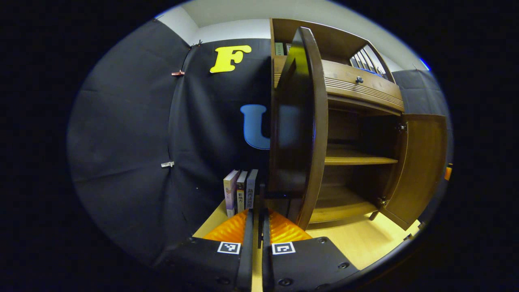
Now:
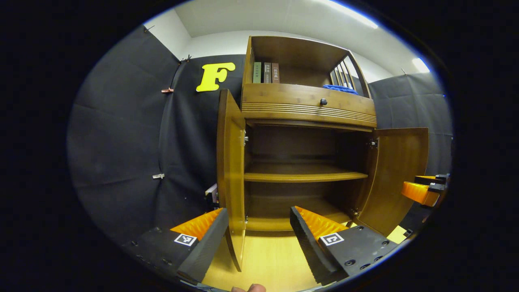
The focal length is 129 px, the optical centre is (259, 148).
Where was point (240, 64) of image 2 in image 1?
[256, 47]
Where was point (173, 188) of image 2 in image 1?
[184, 177]
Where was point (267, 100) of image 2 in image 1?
hidden
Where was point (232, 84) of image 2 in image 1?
[250, 65]
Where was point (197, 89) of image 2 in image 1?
[211, 70]
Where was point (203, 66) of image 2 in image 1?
[217, 49]
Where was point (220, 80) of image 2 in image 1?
[236, 61]
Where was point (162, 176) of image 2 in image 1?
[171, 164]
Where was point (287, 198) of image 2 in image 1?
hidden
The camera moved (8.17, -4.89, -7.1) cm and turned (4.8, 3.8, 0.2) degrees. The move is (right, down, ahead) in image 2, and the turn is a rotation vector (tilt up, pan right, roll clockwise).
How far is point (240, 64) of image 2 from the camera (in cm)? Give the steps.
Match in image 1: (256, 47)
Lens distortion: too large to triangulate
Depth by eye ≈ 83.4 cm
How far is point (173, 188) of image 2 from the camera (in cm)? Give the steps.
Match in image 1: (184, 177)
Lens distortion: too large to triangulate
Depth by eye ≈ 83.1 cm
